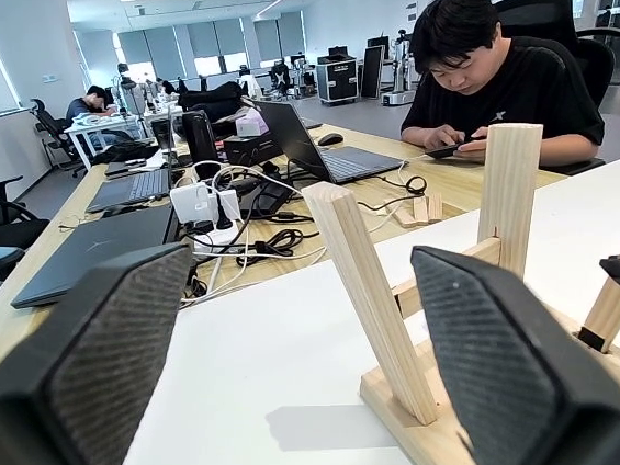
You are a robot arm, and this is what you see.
the surface at (30, 417) depth (cm): 4.6
the surface at (461, 216) observed depth (cm): 63.9
distance from camera to the surface at (386, 432) (cm): 29.3
depth to the surface at (503, 384) (cm): 6.0
